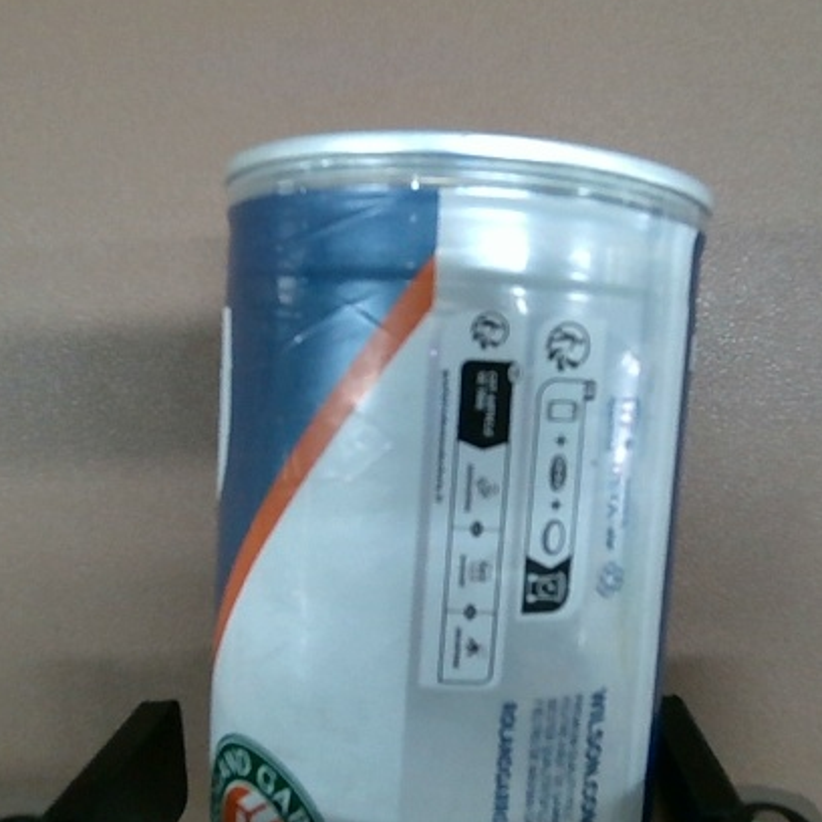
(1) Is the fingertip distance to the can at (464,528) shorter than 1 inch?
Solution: no
